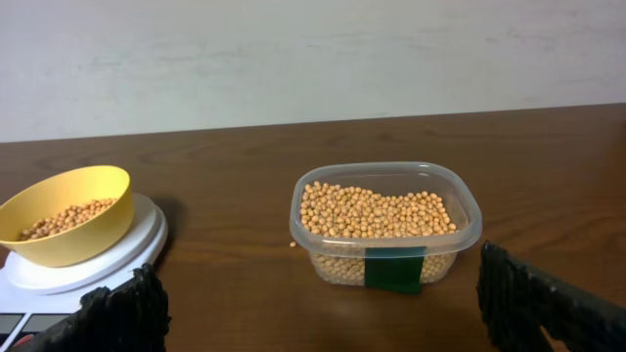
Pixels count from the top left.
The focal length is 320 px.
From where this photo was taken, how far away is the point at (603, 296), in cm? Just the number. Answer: 26.6
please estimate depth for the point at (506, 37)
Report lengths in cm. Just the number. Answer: 52.4
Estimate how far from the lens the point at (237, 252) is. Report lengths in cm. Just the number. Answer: 34.6
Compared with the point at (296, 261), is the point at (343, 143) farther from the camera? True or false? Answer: true
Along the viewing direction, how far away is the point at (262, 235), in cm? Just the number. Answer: 36.5
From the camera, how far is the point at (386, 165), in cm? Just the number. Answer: 32.8
